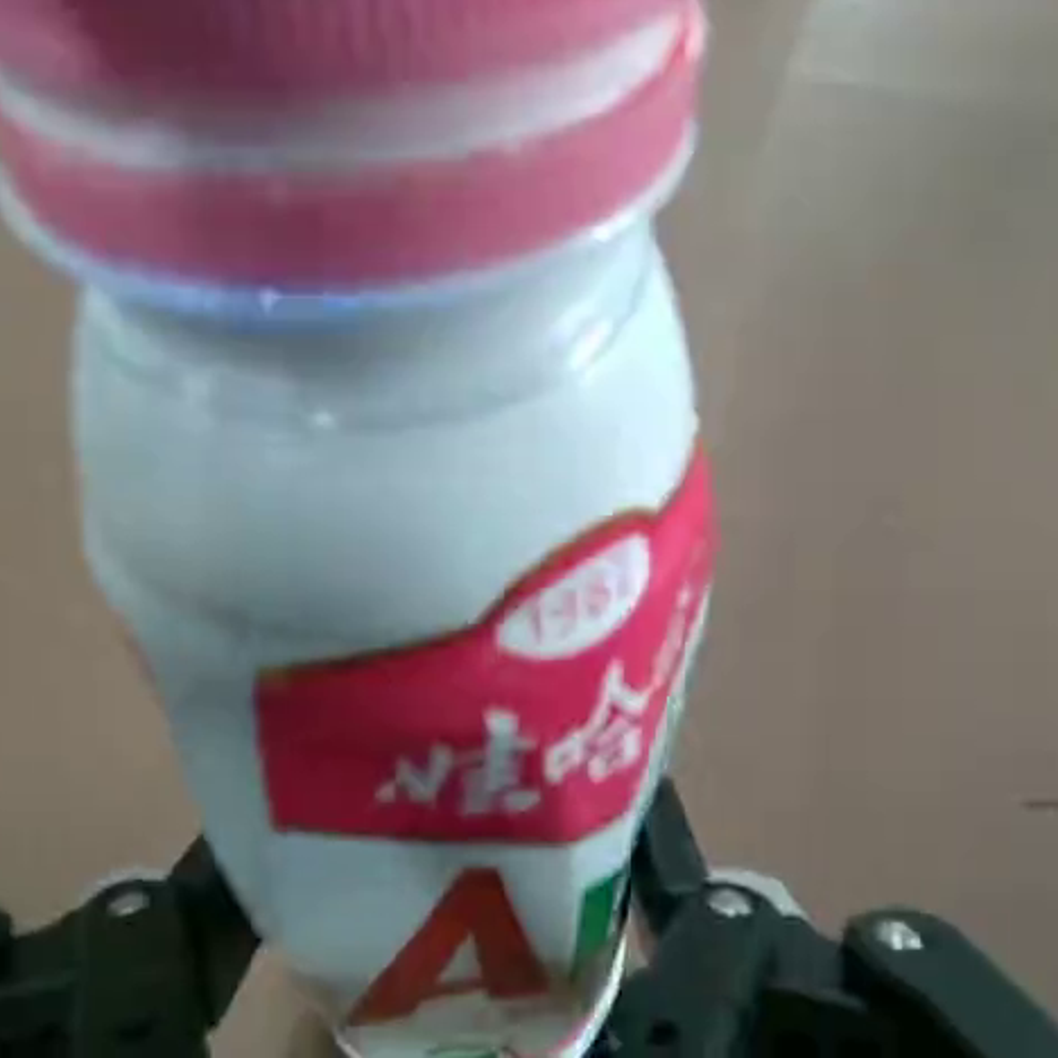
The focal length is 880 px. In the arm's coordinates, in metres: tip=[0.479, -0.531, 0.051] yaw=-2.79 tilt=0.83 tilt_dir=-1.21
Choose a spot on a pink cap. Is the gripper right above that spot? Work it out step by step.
Pink cap: at (322, 87)
Spot straight below the gripper: (477, 902)
Gap right in the picture ≈ 0.003 m
Gap up in the picture ≈ -0.016 m (measured parallel to the ground, though from here the point appears above the landing spot)
Picture right, in the arm's axes = (cos(yaw), sin(yaw)) = (cos(-2.79), sin(-2.79)) = (-0.939, -0.344)
Picture up, in the arm's axes = (-sin(yaw), cos(yaw)) = (0.344, -0.939)
Move = gap right * picture right + gap up * picture up = 0.003 * (-0.939, -0.344) + (-0.016) * (0.344, -0.939) = (-0.008, 0.014) m
Goal = tip + move = (0.479, -0.531) + (-0.008, 0.014) = (0.471, -0.517) m
Distance to move = sqrt((-0.008)^2 + 0.014^2) = 0.016 m
Lined up (within 0.02 m)? 0.016 < 0.02, so yes
